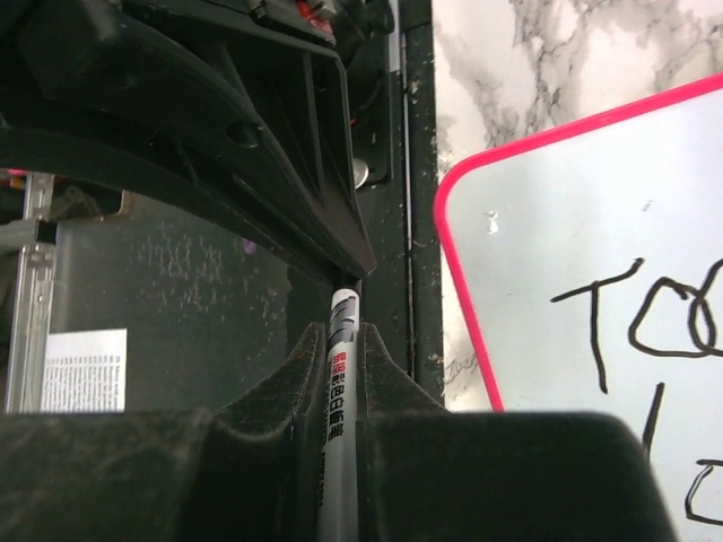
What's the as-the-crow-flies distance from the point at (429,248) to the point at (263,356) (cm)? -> 19.7
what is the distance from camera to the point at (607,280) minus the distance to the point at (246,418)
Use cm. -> 12.7
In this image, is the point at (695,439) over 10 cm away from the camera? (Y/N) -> Y
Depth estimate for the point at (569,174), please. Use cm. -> 19.1
